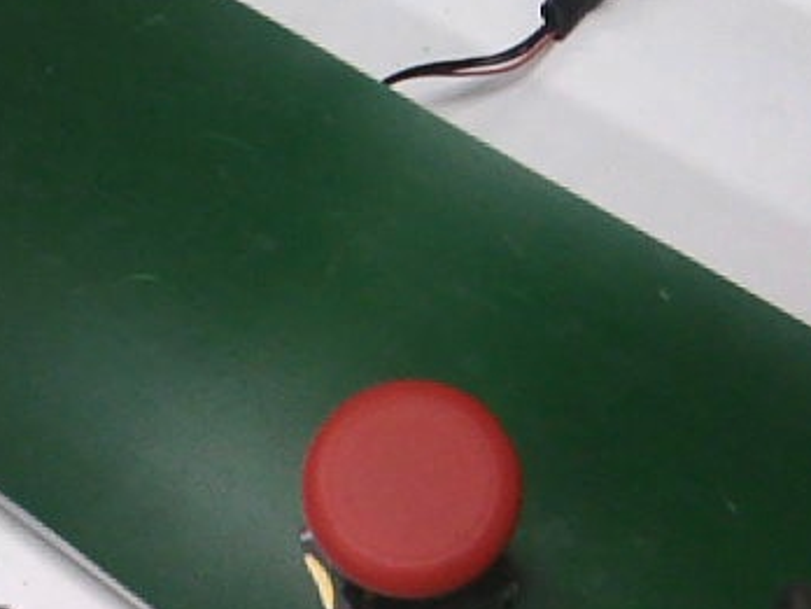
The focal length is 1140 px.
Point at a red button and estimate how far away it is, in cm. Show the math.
Position in the image: (413, 467)
Edges: (412, 381), (412, 598)
Size in pixels = 598 - 381 = 217 px
Physical size: about 4.1 cm
Depth = focal length * physical size / size in pixels = 1140 * 4.1 / 217 = 21.5 cm
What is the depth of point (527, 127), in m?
0.394
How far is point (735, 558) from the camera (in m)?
0.264
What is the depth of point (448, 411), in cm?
21.5
